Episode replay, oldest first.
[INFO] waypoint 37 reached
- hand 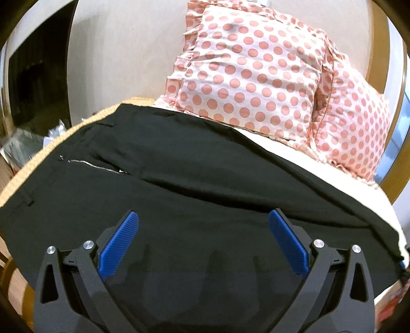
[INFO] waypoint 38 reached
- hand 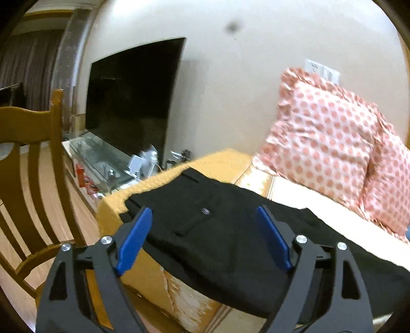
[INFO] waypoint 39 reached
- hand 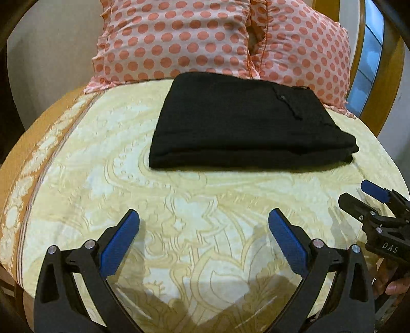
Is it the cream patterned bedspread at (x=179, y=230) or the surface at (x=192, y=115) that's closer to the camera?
The cream patterned bedspread at (x=179, y=230).

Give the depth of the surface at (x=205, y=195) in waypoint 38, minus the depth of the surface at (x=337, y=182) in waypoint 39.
12.1 cm.

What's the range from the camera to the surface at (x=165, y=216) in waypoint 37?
16.1 cm.

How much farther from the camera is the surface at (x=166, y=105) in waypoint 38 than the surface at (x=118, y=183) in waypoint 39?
53.4 cm.

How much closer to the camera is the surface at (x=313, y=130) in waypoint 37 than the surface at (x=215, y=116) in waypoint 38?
31.8 cm.

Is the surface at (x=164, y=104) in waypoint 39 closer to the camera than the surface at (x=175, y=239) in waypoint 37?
No.

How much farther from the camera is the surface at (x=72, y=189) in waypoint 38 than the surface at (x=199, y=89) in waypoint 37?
81.2 cm.

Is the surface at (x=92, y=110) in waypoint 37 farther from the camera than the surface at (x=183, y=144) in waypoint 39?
Yes.

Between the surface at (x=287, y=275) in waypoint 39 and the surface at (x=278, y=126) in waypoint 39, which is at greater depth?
The surface at (x=278, y=126) in waypoint 39.

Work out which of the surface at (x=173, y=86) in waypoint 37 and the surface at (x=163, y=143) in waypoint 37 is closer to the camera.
The surface at (x=163, y=143) in waypoint 37.

